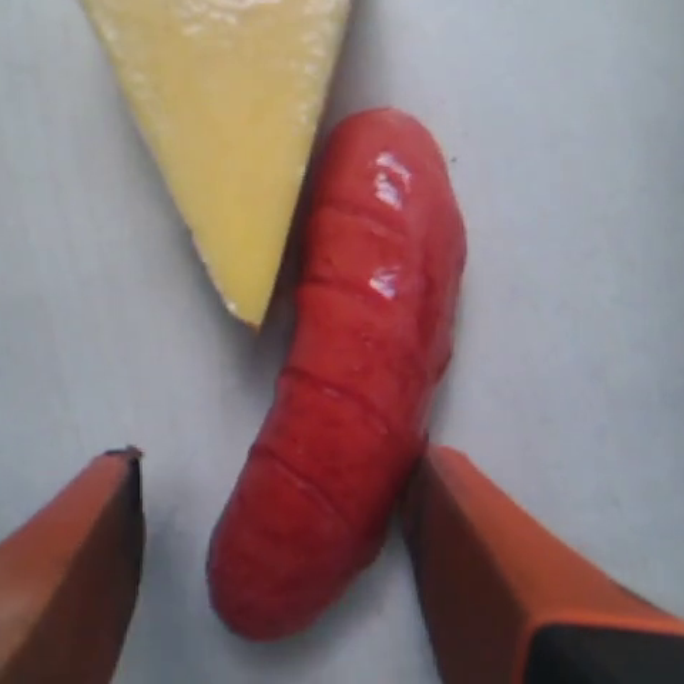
Operator: If I put my fingers on the right side of the red sausage, from the camera's view, are they between the red sausage and the yellow cheese?
(A) yes (B) no
Robot: B
Operator: Suppose someone pokes the yellow cheese so it slides left in the picture; does it go toward the centre or away from the centre of the frame?
(A) toward the centre (B) away from the centre
Robot: B
